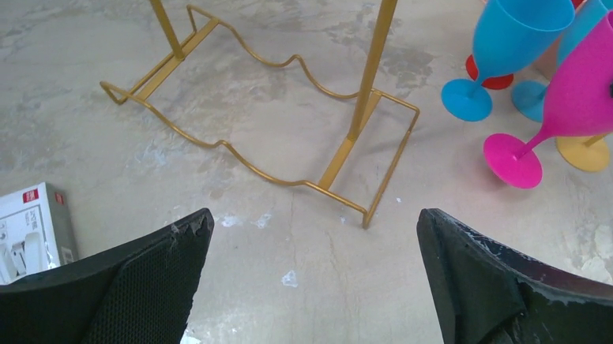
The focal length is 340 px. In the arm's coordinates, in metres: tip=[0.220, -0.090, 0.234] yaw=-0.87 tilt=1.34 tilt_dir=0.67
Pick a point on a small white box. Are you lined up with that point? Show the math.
Small white box: pixel (38, 247)
Where the gripper would land if lowered straight down: (309, 290)
Offset right in the image ≈ -0.248 m
Offset up in the image ≈ 0.029 m
Image right, in the arm's axes = (cos(yaw), sin(yaw)) = (cos(-0.87), sin(-0.87)) = (0.645, -0.764)
Image up, in the arm's axes = (-sin(yaw), cos(yaw)) = (0.764, 0.645)
Move = offset right × image right + offset up × image up = -0.248 × (0.645, -0.764) + 0.029 × (0.764, 0.645) = (-0.138, 0.208) m
Target = tip + move = (0.220, -0.090) + (-0.138, 0.208) = (0.082, 0.118) m
Distance to move = √((-0.138)² + 0.208²) = 0.250 m
Lined up (within 0.02 m)? 0.250 ≥ 0.02, so no
